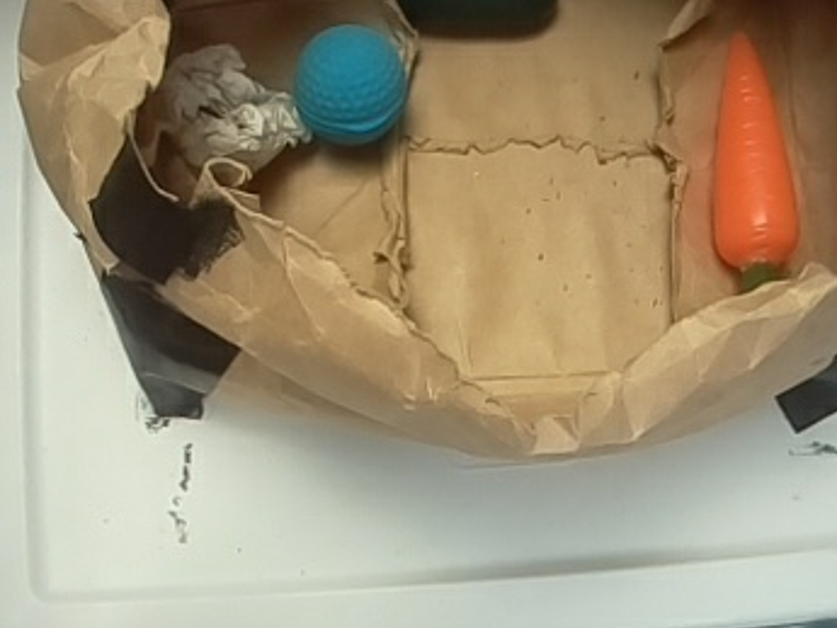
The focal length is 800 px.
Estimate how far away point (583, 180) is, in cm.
30.8
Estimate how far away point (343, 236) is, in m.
0.304
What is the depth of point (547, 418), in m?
0.169
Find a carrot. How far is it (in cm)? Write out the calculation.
Position in the image: (753, 180)
Edge pixels: (716, 161), (787, 161)
Apparent size = 787 - 716 = 71 px
Real size ≈ 2.6 cm
Depth = focal length · real size / apparent size = 800 · 2.6 / 71 = 29.3 cm
